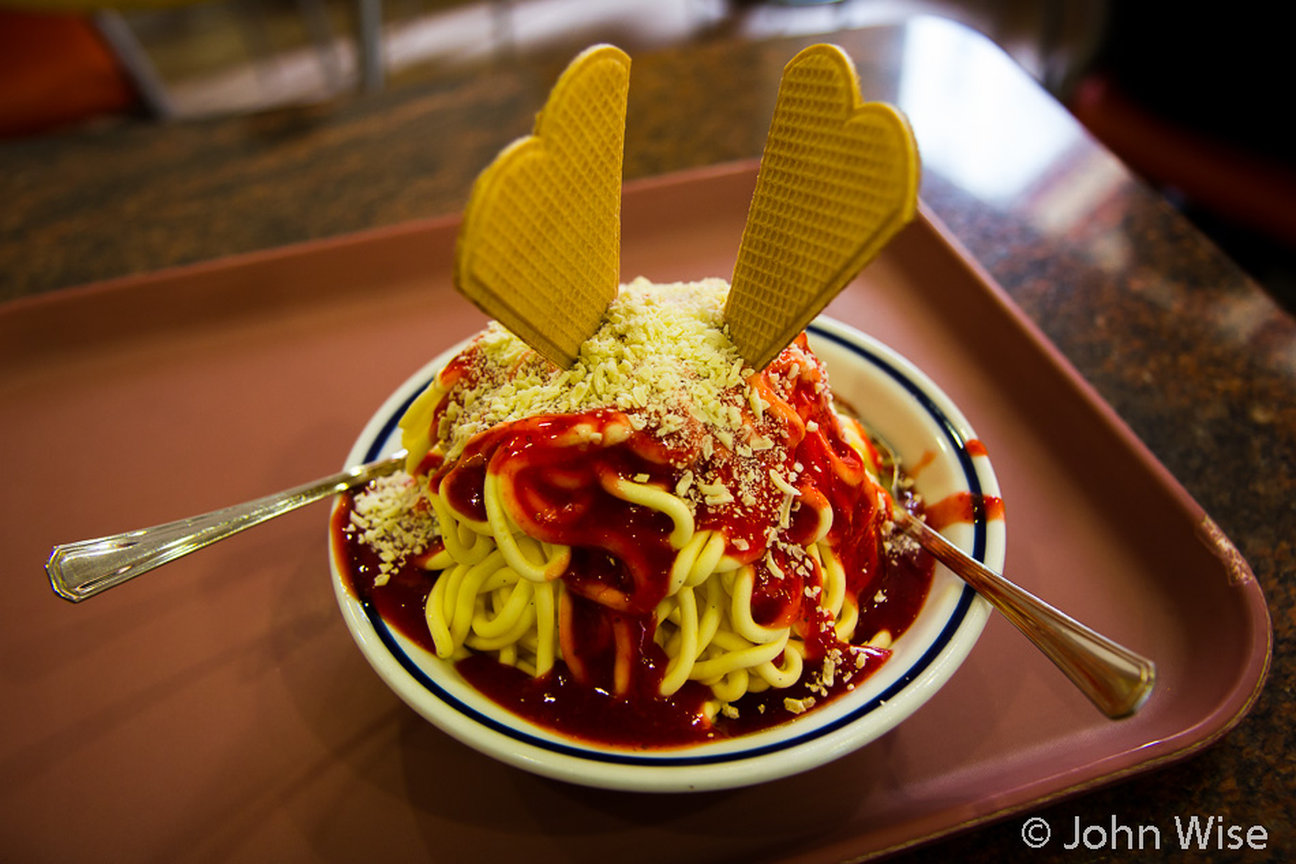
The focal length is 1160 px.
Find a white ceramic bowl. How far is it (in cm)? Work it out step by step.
Pixel: (783, 743)
Edges: (423, 715), (1002, 524)
Span in pixels = √((1002 − 423)² + (715 − 524)²) = 610 px
True span ≈ 15.6 cm
Depth = focal length × true span ÷ span in pixels = 1160 × 15.6 ÷ 610 = 29.7 cm
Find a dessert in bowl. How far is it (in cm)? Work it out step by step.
Pixel: (665, 548)
Edges: (332, 558), (1003, 537)
Span in pixels = √((1003 − 332)² + (558 − 537)²) = 671 px
True span ≈ 17.8 cm
Depth = focal length × true span ÷ span in pixels = 1160 × 17.8 ÷ 671 = 30.8 cm
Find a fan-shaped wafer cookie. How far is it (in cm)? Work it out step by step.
Pixel: (817, 201)
Edges: (760, 367), (853, 67)
Span in pixels = √((853 − 760)² + (367 − 67)²) = 314 px
True span ≈ 7.6 cm
Depth = focal length × true span ÷ span in pixels = 1160 × 7.6 ÷ 314 = 28.1 cm
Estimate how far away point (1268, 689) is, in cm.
33.1
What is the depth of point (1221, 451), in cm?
39.6
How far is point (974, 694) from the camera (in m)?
0.330
